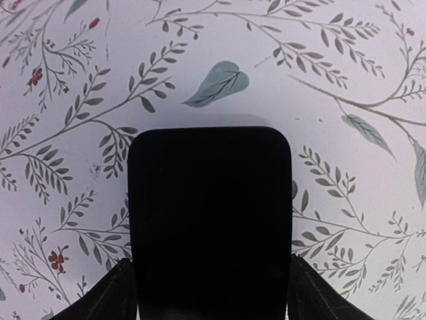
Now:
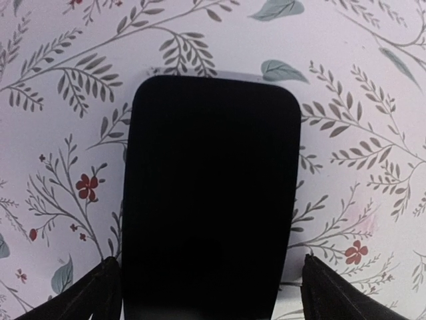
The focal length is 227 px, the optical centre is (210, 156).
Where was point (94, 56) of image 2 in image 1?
[49, 147]
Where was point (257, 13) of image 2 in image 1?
[192, 98]
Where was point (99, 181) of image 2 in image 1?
[64, 258]
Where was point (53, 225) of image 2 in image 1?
[36, 284]
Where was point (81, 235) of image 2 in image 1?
[57, 295]
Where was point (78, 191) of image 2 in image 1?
[51, 263]
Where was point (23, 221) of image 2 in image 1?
[13, 277]
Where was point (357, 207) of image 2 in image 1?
hidden
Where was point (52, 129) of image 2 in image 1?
[26, 209]
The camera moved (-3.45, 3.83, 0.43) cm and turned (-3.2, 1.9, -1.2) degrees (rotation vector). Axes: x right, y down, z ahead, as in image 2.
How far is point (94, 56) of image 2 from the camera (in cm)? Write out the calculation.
Match in image 1: (49, 147)
Lens distortion: too large to triangulate
Depth ≈ 9.8 cm
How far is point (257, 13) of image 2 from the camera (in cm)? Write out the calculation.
Match in image 1: (192, 98)
Lens distortion: too large to triangulate
Depth ≈ 9.7 cm
